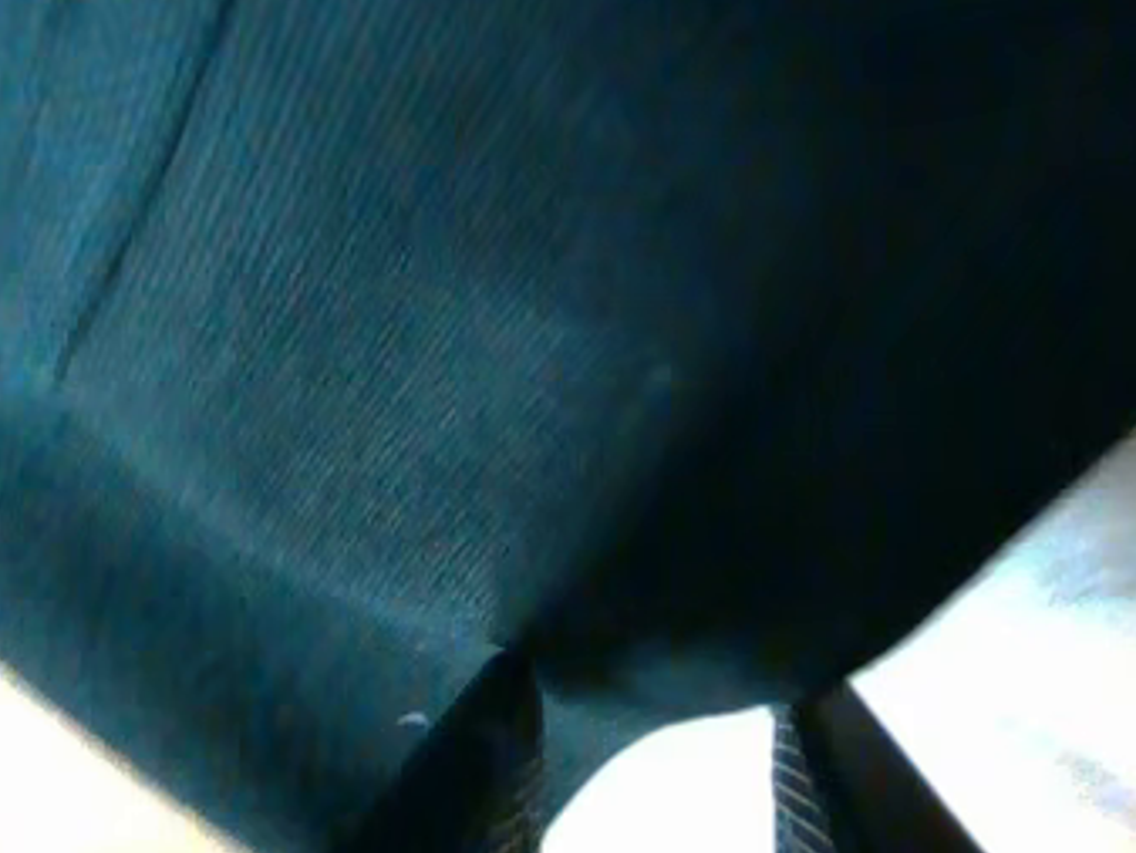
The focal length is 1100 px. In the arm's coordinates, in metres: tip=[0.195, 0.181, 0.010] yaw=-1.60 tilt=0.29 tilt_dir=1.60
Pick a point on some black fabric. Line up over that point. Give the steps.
Black fabric: at (419, 200)
Going straight down, the gripper lands at: (726, 568)
Offset right in the picture ≈ -0.032 m
Offset up in the picture ≈ 0.038 m
Picture right, in the arm's axes = (cos(yaw), sin(yaw)) = (cos(-1.60), sin(-1.60)) = (-0.029, -1.000)
Picture up, in the arm's axes = (-sin(yaw), cos(yaw)) = (1.000, -0.029)
Move = offset right · picture right + offset up · picture up = -0.032 · (-0.029, -1.000) + 0.038 · (1.000, -0.029) = (0.039, 0.031) m
New position = tip + move = (0.195, 0.181) + (0.039, 0.031) = (0.234, 0.212) m
Distance to move = √(0.039² + 0.031²) = 0.050 m
Lined up to begin with (within 0.02 m)? 0.050 ≥ 0.02, so no
